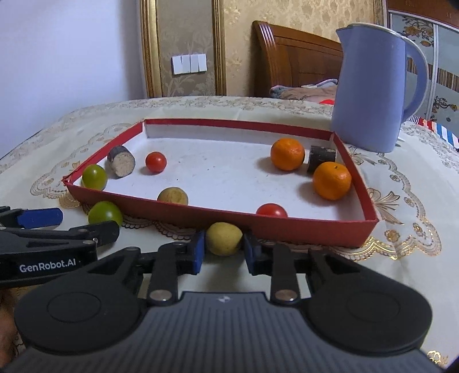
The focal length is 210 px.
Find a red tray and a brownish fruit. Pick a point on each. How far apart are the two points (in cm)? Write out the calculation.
Red tray: at (301, 227), depth ≈ 15.1 cm
Brownish fruit: at (173, 196), depth ≈ 18.4 cm
Offset across the image ≈ 10.5 cm
Depth offset = 18.4 - 15.1 = 3.3 cm
Straight-line distance = √(offset across the image² + depth offset²) = √(10.5² + 3.3²) = 11.0 cm
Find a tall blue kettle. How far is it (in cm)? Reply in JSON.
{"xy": [373, 86], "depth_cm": 26.7}
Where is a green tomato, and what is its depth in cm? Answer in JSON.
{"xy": [105, 212], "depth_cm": 16.7}
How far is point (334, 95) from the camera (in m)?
1.045
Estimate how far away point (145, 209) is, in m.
0.179
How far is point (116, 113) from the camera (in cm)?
53.5
